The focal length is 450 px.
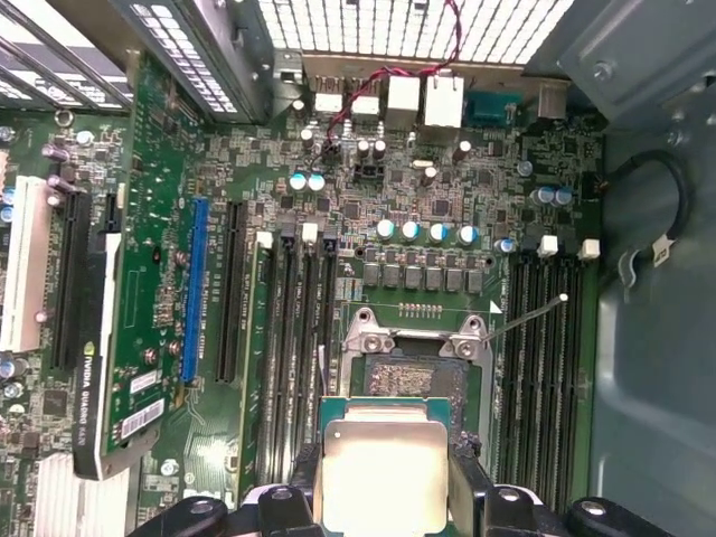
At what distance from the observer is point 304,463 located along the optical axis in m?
0.135

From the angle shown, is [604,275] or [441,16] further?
[604,275]

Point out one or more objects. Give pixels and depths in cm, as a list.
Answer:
- open motherboard socket (412, 374): 22.2 cm
- cpu (386, 461): 15.0 cm
- graphics card (83, 346): 15.6 cm

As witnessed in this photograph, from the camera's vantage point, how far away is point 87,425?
0.507ft

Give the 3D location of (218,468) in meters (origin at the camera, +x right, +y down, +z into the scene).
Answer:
(-0.069, 0.098, 0.222)

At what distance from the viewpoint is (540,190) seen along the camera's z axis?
220 millimetres

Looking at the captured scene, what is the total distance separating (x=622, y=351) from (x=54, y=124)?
1.012 feet

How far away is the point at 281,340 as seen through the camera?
0.222 m

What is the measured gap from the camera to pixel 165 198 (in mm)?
183

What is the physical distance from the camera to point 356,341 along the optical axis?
0.223 meters

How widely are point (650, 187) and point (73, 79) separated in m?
0.260

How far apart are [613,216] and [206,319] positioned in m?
0.211

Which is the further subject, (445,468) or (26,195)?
(26,195)

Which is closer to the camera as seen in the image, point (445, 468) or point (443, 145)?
point (445, 468)

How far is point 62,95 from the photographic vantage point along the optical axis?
0.699 feet

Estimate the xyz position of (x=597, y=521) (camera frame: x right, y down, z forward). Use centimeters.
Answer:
(5.4, 5.5, 9.7)

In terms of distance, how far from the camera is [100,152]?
0.229 meters

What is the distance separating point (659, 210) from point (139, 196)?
21.0 centimetres
